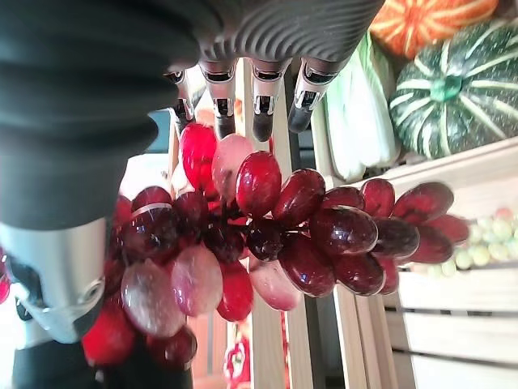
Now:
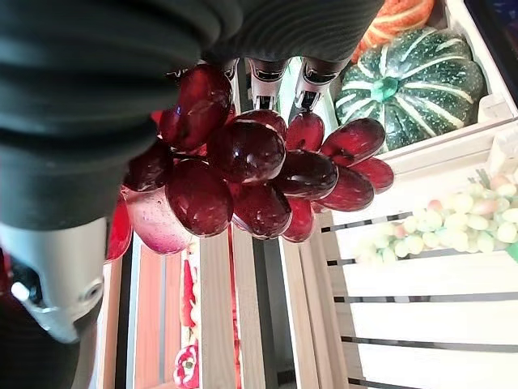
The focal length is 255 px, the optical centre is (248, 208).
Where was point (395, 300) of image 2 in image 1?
[451, 313]
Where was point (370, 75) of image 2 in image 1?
[429, 74]
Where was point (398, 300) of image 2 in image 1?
[455, 313]
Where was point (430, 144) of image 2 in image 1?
[499, 148]
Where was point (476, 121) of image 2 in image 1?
out of view
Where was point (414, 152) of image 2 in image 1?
[480, 156]
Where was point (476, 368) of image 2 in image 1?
out of view
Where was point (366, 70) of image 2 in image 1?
[424, 68]
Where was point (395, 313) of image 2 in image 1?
[451, 327]
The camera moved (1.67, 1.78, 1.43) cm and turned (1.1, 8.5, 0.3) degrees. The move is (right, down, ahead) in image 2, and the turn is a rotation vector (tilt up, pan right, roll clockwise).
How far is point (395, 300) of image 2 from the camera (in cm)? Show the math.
Same point in image 1: (451, 313)
Lens distortion: small
Without the rotation = (451, 313) rotated by (-1.1, -8.5, -0.3) degrees = (397, 307)
Shift in y = 307 - 300 = 7 px, too small to triangulate
Depth ~ 47.8 cm
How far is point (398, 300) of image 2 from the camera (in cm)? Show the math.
Same point in image 1: (455, 313)
Lens distortion: small
Without the rotation = (455, 313) rotated by (-1.1, -8.5, -0.3) degrees = (400, 307)
Shift in y = 307 - 300 = 7 px, too small to triangulate
Depth ~ 47.4 cm
